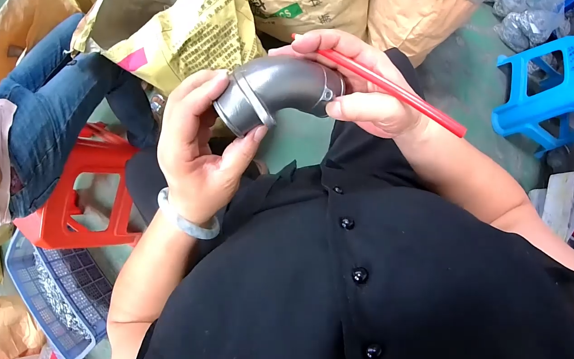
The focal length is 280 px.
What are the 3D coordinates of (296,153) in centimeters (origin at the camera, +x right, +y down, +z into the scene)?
(3.2, -8.8, 93.6)

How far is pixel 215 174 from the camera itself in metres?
0.21

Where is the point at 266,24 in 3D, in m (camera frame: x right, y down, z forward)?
(-0.065, -0.435, 0.701)

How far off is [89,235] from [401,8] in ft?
4.03

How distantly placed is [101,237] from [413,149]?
0.96 meters

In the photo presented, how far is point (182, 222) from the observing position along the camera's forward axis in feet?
0.74

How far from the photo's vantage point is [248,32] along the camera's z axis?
55.9cm

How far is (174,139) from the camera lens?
18.3cm

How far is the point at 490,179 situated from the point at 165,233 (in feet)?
1.09

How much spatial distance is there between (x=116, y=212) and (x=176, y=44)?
0.59 metres

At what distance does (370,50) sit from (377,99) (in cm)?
4.5

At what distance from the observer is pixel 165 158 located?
19.2 centimetres

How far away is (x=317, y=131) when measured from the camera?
964 mm

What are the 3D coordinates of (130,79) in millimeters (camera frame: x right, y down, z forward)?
(-367, -217, 539)

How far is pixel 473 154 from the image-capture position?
0.804ft

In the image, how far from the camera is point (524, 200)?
9.55 inches

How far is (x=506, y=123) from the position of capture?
2.862 ft
